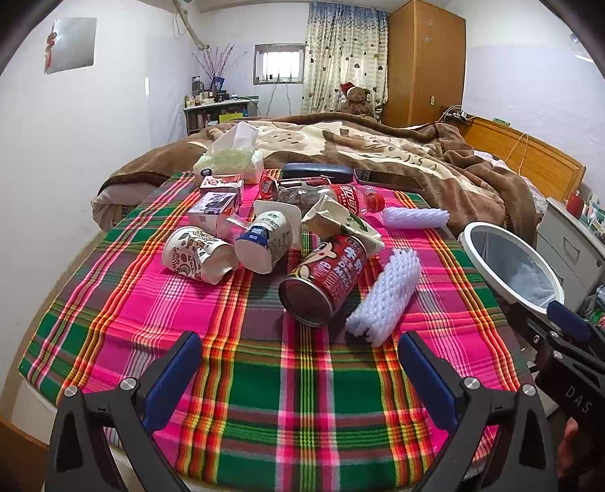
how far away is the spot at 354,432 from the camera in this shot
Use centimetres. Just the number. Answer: 12.0
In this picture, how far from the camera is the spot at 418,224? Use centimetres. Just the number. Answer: 33.0
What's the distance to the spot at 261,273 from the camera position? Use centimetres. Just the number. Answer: 24.7
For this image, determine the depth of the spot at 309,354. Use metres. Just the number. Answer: 0.174
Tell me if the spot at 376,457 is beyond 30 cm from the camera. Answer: no
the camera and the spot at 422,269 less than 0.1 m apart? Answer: no
